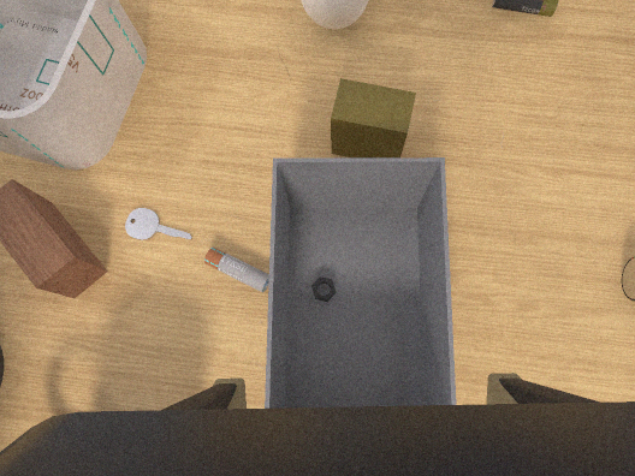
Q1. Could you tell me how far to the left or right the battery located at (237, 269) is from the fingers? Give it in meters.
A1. 0.079 m left

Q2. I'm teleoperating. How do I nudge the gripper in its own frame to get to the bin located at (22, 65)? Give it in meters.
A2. 0.273 m left / 0.168 m up / 0.274 m forward

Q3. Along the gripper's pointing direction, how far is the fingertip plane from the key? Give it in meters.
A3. about 0.215 m

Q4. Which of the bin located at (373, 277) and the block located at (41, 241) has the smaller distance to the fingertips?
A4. the bin

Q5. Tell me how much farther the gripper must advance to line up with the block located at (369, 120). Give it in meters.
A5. about 0.193 m

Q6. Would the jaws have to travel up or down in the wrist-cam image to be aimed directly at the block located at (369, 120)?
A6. up

